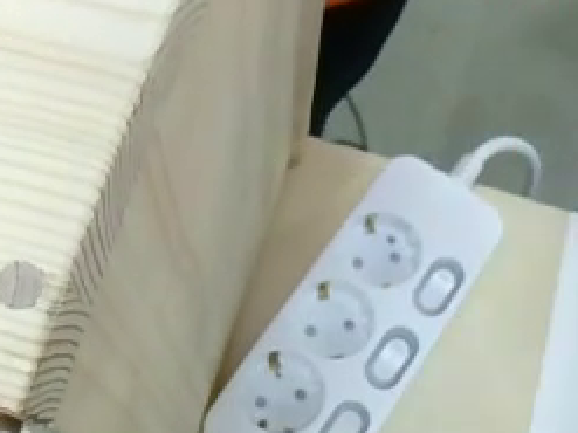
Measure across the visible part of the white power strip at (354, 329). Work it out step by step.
Real size: about 7.2 cm
Edge pixels: (295, 289), (418, 374)
Size in the image = sqrt((418 - 295)^2 + (374 - 289)^2) = 150 px
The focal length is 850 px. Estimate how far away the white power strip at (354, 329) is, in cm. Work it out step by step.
Distance from the camera = focal length * real size / size in the image = 850 * 7.2 / 150 = 40.8 cm
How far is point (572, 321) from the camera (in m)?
0.44
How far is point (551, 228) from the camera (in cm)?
45.6
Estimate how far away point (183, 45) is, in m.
0.15
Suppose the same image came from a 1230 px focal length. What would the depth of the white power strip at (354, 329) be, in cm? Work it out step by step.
Distance from the camera = focal length * real size / size in the image = 1230 * 7.2 / 150 = 59.0 cm
